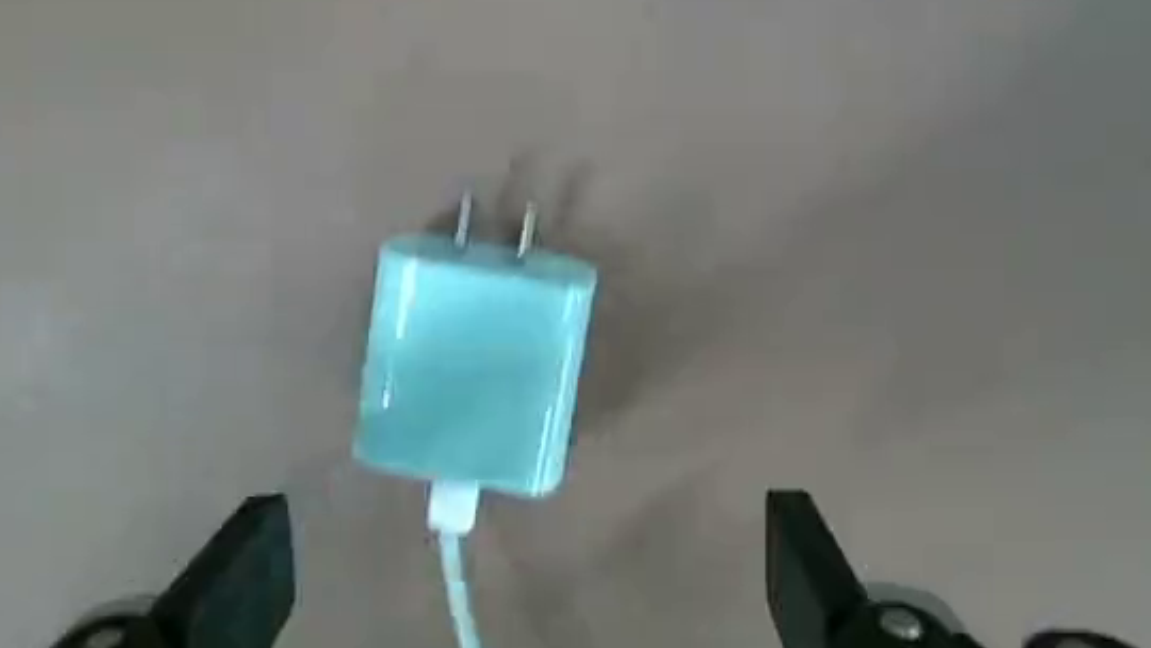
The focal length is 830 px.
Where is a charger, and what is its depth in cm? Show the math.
Pixel: (476, 346)
Edges: (356, 435), (564, 471)
Apparent size = sqrt((564 - 356)**2 + (471 - 435)**2) = 211 px
Physical size ~ 4.1 cm
Distance from the camera = focal length * physical size / apparent size = 830 * 4.1 / 211 = 16.1 cm
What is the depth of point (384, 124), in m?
0.178
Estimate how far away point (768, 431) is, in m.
0.185
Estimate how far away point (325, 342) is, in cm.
18.5
